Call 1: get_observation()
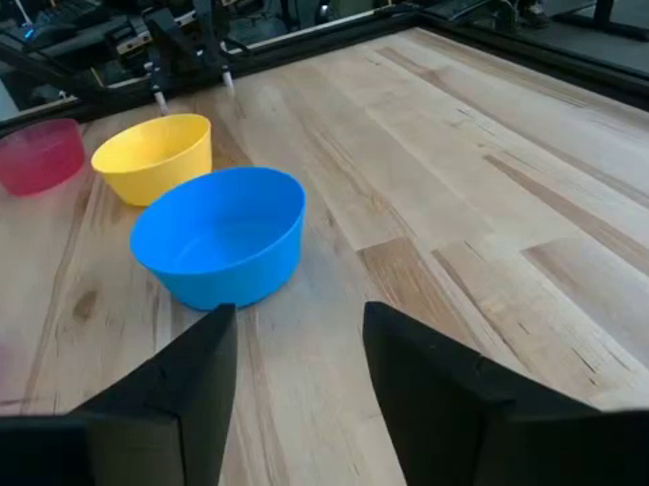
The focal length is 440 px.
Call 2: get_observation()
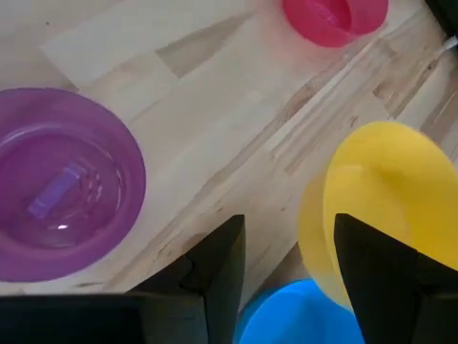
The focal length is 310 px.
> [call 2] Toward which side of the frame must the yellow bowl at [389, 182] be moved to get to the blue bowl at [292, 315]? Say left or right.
left
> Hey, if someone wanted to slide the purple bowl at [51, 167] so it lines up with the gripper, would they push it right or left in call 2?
right
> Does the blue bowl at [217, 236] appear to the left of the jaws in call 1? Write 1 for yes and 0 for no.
1
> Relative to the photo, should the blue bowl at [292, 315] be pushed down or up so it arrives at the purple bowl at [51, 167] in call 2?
up
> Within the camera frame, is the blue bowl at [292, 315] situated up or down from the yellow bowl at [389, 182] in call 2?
down
